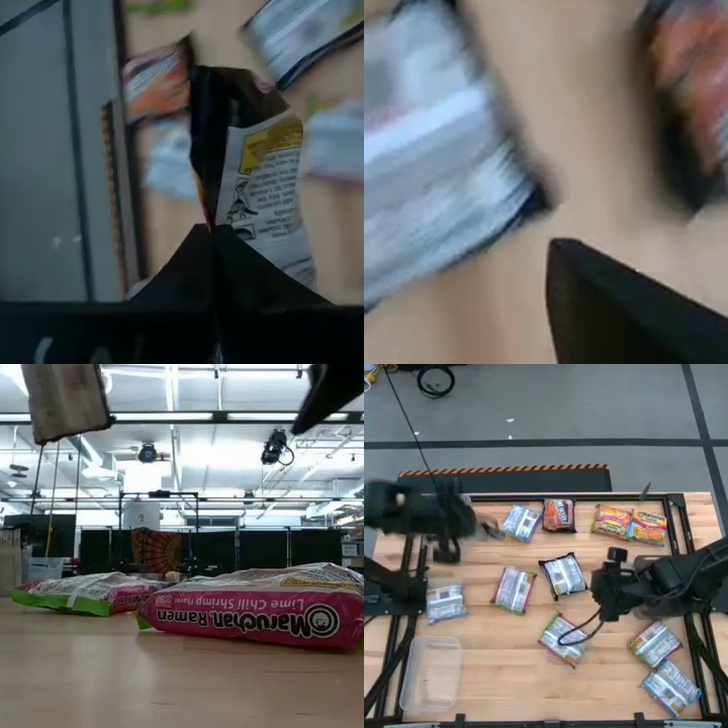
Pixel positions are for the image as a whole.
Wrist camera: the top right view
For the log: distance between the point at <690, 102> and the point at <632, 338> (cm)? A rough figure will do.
Close to 33 cm.
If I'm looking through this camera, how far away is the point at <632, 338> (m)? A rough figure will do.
It's about 0.09 m away.
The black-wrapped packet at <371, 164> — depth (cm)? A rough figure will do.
28 cm or so.
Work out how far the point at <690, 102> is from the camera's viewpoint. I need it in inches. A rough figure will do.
16 in from the camera.
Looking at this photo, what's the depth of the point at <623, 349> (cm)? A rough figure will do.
It's 9 cm away.
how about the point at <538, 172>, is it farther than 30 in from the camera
No
